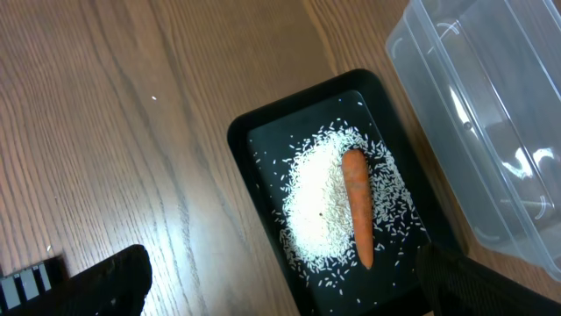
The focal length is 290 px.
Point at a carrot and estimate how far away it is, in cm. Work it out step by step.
Pixel: (355, 167)
Endpoints: (352, 150), (371, 267)
Size in the image = sqrt((371 - 352)^2 + (267 - 150)^2) = 119 px
True size: about 13.8 cm
Depth = focal length * true size / size in the image = 290 * 13.8 / 119 = 33.6 cm
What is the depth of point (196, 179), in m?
0.34
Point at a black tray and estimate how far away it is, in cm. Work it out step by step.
Pixel: (269, 128)
Endpoints: (270, 241), (424, 175)
Size in the image = sqrt((424 - 270)^2 + (241 - 175)^2) = 168 px
True size: about 20.1 cm
Depth = focal length * true size / size in the image = 290 * 20.1 / 168 = 34.7 cm
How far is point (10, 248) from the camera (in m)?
0.32
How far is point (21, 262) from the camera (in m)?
0.32
